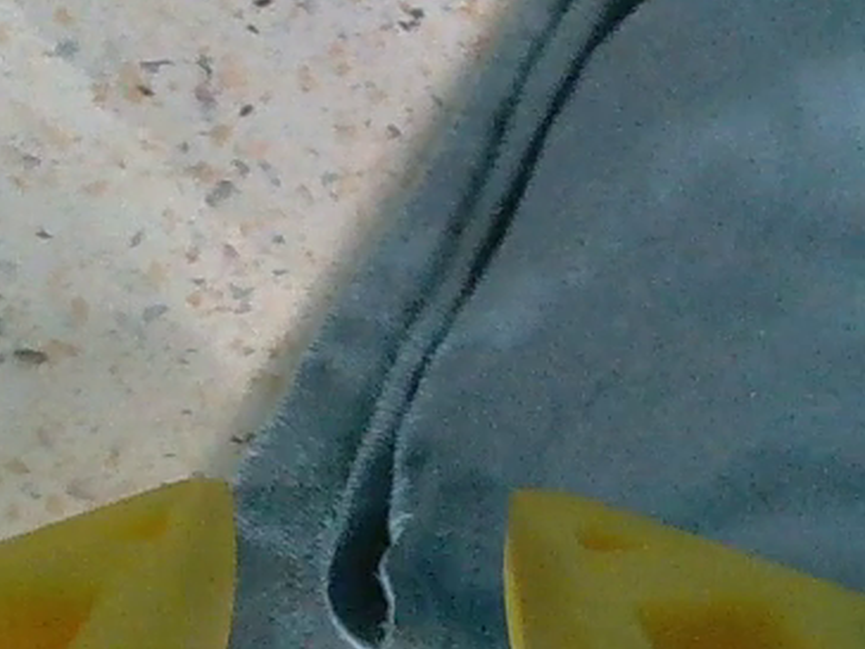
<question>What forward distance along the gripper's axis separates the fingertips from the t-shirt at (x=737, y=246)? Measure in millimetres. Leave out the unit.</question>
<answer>70</answer>
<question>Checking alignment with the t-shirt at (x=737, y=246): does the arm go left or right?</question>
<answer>right</answer>
